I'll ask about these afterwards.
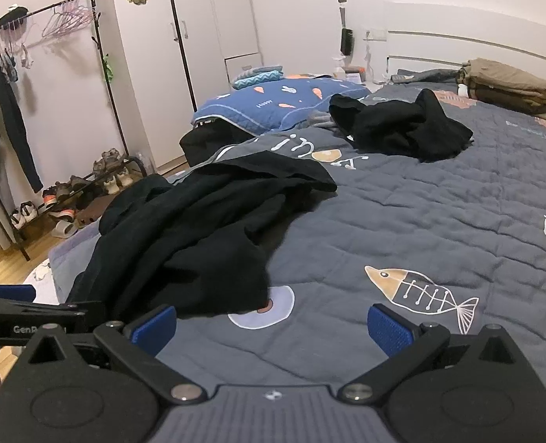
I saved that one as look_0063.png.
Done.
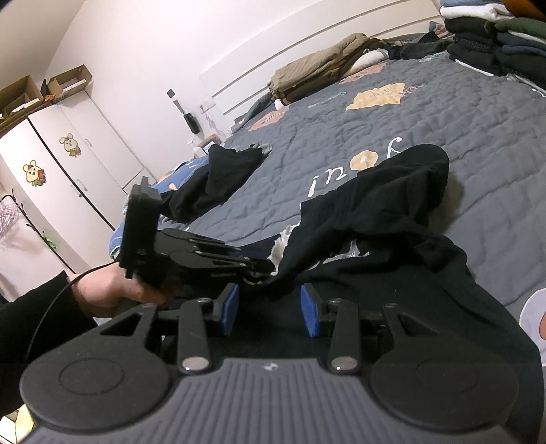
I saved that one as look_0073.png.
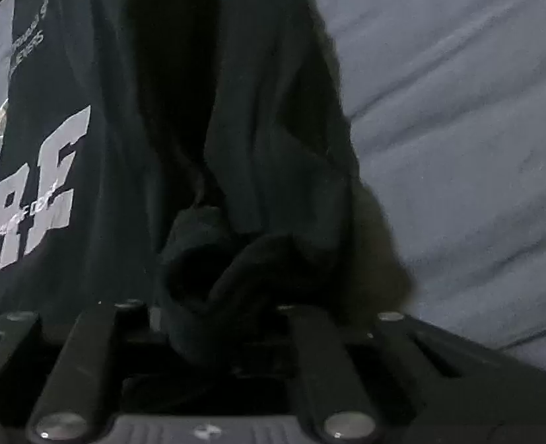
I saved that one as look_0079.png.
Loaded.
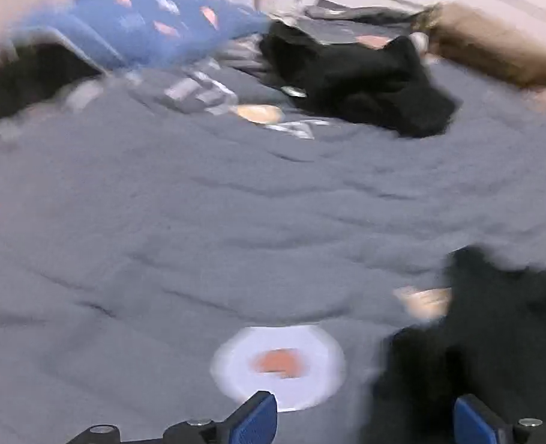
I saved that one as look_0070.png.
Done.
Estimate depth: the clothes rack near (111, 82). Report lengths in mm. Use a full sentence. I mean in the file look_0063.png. The z-distance from the camera to the clothes rack near (111, 82) is 1650 mm.
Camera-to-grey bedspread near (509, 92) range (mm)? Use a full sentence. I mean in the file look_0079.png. Seen from the camera, the grey bedspread near (509, 92) lies at a depth of 152 mm.
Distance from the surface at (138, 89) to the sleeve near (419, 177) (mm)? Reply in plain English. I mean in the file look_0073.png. Straight-line distance, the sleeve near (419, 177) to the surface at (138, 89): 2403 mm.
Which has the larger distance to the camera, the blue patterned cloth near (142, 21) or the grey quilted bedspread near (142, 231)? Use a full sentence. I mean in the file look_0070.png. Ranking the blue patterned cloth near (142, 21) and the grey quilted bedspread near (142, 231) by depth, the farther comes out as the blue patterned cloth.
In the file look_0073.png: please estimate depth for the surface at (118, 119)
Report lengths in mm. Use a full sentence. Relative to the camera, the surface at (118, 119) sits at a depth of 2044 mm.
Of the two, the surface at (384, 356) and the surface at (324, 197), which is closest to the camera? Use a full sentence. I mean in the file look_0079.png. From the camera's viewpoint, the closer of the surface at (384, 356) and the surface at (324, 197) is the surface at (384, 356).
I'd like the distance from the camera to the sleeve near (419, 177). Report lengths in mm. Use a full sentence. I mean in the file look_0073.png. The sleeve near (419, 177) appears at a camera distance of 232 mm.
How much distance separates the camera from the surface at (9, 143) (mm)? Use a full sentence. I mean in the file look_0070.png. Measured from the camera, the surface at (9, 143) is 415 mm away.
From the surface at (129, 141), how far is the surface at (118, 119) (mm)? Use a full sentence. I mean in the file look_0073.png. From the surface at (129, 141) to the surface at (118, 119) it is 263 mm.
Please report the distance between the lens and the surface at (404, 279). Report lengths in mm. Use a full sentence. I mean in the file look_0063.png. As far as I can tell, the surface at (404, 279) is 304 mm from the camera.
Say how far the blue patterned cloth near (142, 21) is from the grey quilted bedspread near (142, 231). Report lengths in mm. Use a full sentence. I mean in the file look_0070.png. The Euclidean distance from the blue patterned cloth near (142, 21) to the grey quilted bedspread near (142, 231) measures 627 mm.
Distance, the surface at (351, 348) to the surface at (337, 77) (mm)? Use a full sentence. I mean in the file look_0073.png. The actual distance between the surface at (351, 348) and the surface at (337, 77) is close to 1383 mm.
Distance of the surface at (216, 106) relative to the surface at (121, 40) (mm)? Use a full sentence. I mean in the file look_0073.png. The surface at (216, 106) lies at a distance from the surface at (121, 40) of about 1179 mm.
